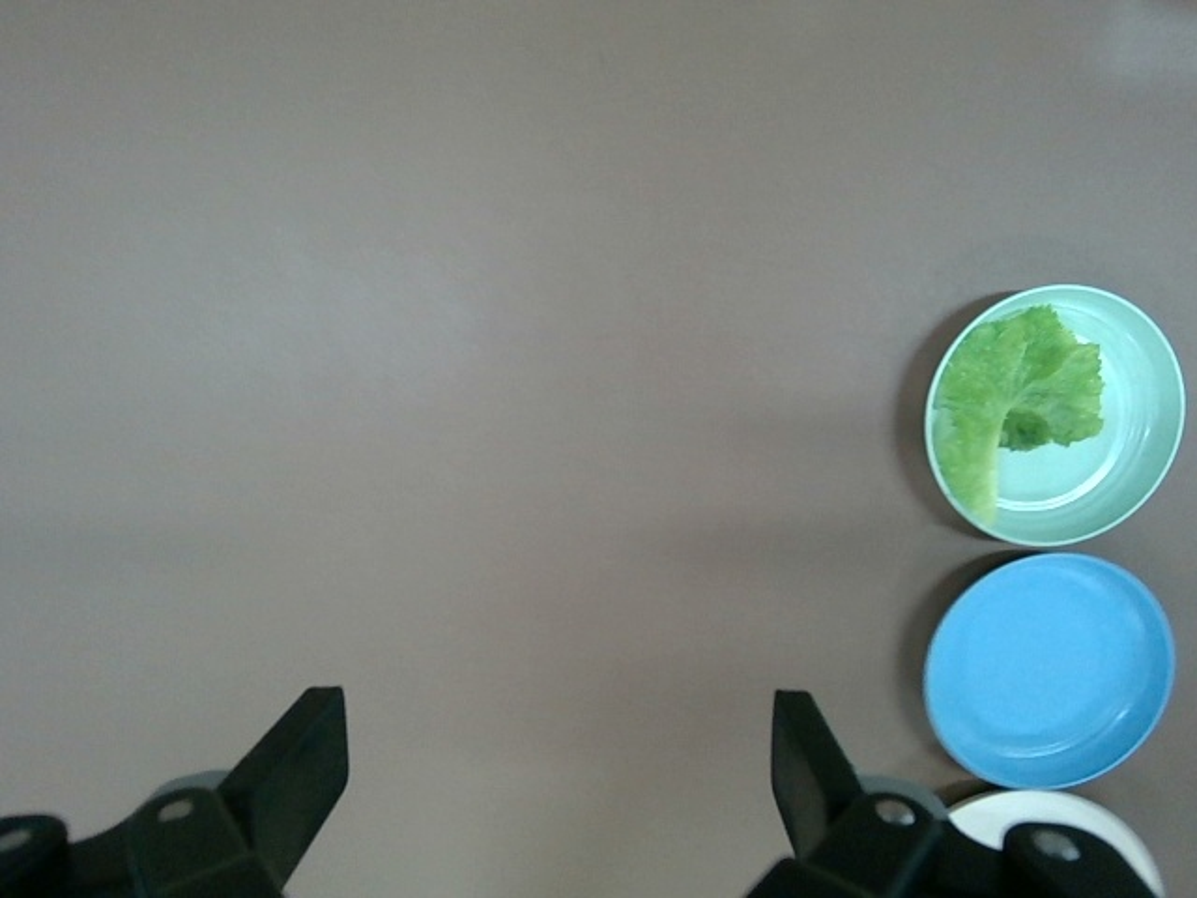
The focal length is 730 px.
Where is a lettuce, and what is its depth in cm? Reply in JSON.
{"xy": [1020, 384], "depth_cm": 54.1}
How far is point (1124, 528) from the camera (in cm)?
58.3
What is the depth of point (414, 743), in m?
0.602
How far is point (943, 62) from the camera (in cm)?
53.5
